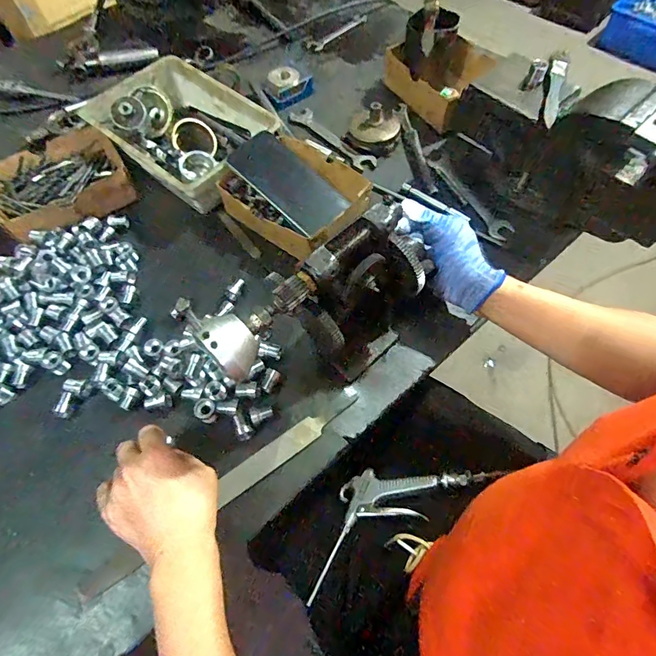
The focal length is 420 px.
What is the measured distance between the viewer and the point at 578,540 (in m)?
0.210

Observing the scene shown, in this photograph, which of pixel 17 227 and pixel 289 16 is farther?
pixel 289 16

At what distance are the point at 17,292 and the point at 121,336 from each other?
157 mm

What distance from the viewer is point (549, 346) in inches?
17.09

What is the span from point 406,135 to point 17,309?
0.571 m

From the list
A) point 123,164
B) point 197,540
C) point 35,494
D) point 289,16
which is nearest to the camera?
point 197,540

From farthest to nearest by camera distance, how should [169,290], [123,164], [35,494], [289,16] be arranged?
[289,16] > [123,164] > [169,290] > [35,494]

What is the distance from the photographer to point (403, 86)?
66.6 cm

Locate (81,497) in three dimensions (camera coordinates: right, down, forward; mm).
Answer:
(-238, 163, 404)

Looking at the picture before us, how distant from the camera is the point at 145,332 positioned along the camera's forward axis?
47.8 cm

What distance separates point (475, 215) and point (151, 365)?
1.496 feet

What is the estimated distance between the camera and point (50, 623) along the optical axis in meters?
0.358

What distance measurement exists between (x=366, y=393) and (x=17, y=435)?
36.7 cm

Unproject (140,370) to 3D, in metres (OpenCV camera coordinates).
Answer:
(-0.198, 0.045, 0.443)

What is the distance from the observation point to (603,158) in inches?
18.73

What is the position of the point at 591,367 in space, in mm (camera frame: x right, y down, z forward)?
(266, 40, 423)

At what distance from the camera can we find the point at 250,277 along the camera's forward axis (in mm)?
521

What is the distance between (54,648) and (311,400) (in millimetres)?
300

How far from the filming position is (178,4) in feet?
2.730

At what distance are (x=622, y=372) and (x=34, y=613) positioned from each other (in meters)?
0.580

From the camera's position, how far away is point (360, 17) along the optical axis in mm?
820

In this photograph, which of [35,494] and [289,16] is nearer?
[35,494]

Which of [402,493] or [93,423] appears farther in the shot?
[402,493]
